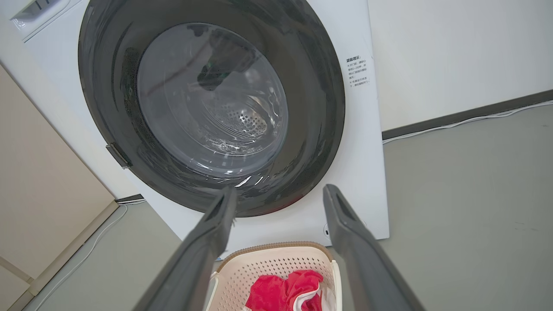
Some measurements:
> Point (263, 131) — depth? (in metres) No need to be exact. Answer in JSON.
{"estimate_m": 0.45}
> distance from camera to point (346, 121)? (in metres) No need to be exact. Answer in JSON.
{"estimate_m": 0.40}
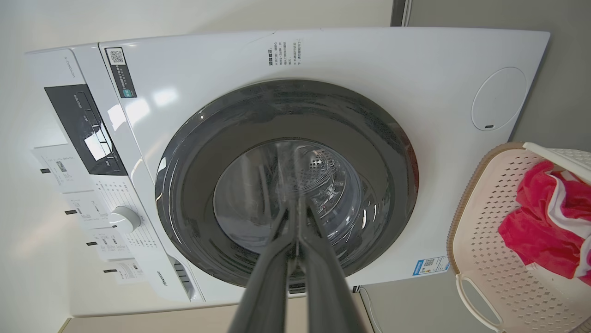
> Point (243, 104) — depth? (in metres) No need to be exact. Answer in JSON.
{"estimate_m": 0.33}
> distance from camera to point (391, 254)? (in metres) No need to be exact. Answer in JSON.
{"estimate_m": 0.60}
